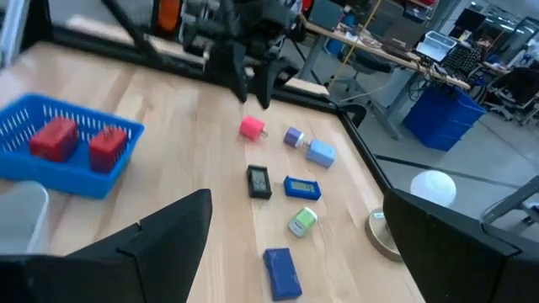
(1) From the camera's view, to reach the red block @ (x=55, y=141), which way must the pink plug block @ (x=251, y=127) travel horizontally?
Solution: left
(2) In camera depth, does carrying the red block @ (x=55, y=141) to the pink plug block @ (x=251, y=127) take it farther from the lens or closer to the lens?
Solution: farther
